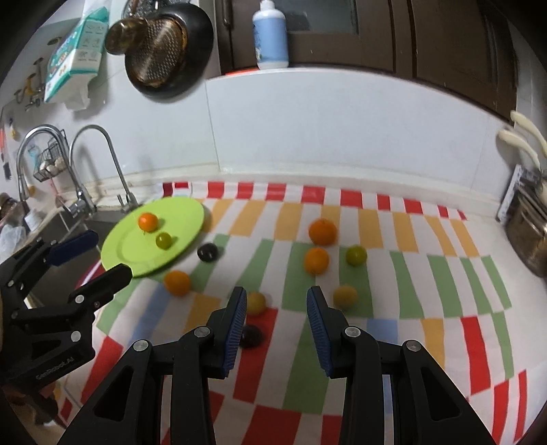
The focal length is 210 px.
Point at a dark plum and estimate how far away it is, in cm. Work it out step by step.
Position in the image: (207, 252)
Edge pixels: (199, 258), (218, 247)
Apparent size = sqrt((218 - 199)^2 + (258 - 247)^2) = 22 px
Physical size: about 3.1 cm
Distance = focal length * physical size / apparent size = 210 * 3.1 / 22 = 29.6 cm
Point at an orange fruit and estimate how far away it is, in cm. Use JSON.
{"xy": [177, 282], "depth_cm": 23.7}
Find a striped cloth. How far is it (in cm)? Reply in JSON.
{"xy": [410, 274], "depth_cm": 25.0}
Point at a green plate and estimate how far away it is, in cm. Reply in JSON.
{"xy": [185, 219], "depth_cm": 36.6}
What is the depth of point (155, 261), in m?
0.284
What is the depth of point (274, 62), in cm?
28.4
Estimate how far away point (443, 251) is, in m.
0.274
